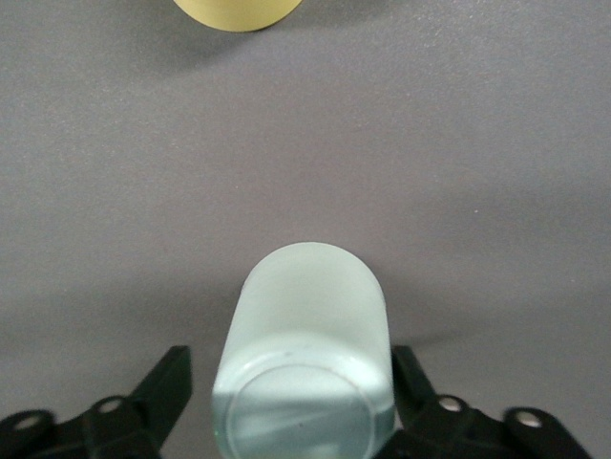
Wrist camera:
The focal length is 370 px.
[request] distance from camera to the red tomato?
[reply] Not in the image.
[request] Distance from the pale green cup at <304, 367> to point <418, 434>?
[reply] Approximately 1.4 inches.
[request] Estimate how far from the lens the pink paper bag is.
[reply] Not found.
